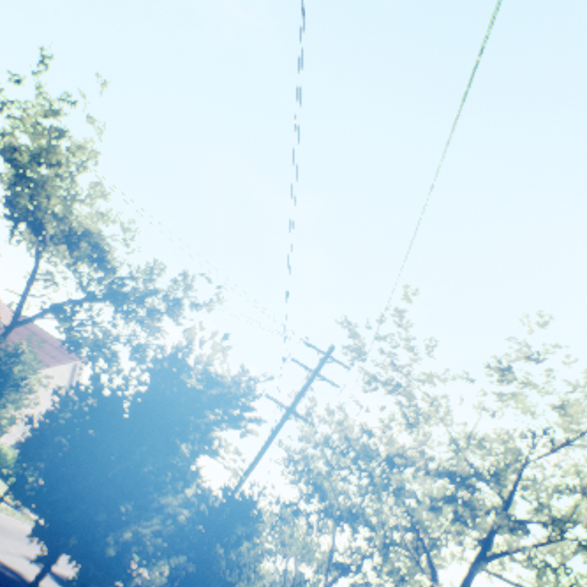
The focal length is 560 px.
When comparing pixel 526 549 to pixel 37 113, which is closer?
pixel 526 549

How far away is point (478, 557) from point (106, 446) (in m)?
15.6

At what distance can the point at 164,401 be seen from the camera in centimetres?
916

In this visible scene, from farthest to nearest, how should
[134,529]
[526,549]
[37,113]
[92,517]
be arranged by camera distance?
[37,113], [526,549], [134,529], [92,517]

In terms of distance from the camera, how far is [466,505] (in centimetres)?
1870

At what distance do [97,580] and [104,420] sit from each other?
2.48 meters

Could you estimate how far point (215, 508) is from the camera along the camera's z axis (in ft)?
64.1

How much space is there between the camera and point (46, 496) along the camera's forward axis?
7.38 metres

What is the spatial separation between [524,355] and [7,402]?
764 inches

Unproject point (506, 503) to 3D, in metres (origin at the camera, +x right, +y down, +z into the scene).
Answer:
(6.97, 6.98, 18.26)

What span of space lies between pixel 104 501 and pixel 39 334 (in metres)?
51.2

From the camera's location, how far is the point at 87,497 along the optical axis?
26.3ft

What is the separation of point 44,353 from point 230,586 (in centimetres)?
3861

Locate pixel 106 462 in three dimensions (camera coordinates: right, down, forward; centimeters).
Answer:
(-286, 263, 833)

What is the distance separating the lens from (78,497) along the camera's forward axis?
26.0ft

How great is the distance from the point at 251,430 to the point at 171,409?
4.45 ft

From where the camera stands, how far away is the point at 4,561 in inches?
661

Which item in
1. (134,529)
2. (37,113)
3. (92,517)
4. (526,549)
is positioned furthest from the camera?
(37,113)

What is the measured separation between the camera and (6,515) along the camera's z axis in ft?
84.9

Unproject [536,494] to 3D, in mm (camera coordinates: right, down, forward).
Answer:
(7323, 6171, 16883)

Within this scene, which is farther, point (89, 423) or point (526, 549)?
point (526, 549)

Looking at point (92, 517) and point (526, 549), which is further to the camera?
point (526, 549)

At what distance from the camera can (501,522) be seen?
1696 cm
